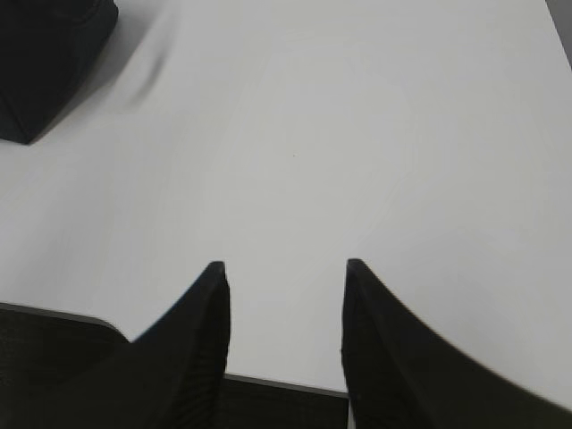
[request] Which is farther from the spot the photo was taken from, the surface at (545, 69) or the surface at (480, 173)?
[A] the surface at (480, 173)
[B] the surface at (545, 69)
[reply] [B] the surface at (545, 69)
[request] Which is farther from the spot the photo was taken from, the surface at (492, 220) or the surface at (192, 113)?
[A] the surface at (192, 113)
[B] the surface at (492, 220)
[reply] [A] the surface at (192, 113)
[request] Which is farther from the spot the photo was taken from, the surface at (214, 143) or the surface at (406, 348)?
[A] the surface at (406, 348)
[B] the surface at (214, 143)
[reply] [B] the surface at (214, 143)
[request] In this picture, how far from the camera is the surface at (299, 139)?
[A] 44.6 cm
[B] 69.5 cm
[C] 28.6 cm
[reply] [A] 44.6 cm
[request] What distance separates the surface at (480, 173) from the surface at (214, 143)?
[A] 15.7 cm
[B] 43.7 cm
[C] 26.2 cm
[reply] [C] 26.2 cm
